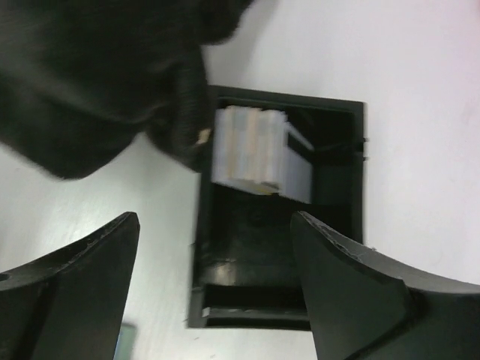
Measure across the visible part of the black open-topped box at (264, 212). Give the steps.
Real span ≈ 11.9 cm
Opposite edges: (198, 206), (361, 221)
Span in the image = √((361 - 198)² + (221 - 206)²) = 164 px
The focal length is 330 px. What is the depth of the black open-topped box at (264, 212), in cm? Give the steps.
Depth = focal length × real span / span in the image = 330 × 11.9 / 164 = 23.9 cm
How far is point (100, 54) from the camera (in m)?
0.154
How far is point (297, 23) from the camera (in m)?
0.330
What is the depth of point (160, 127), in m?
0.218
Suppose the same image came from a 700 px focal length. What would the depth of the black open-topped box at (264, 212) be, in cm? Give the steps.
Depth = focal length × real span / span in the image = 700 × 11.9 / 164 = 50.8 cm
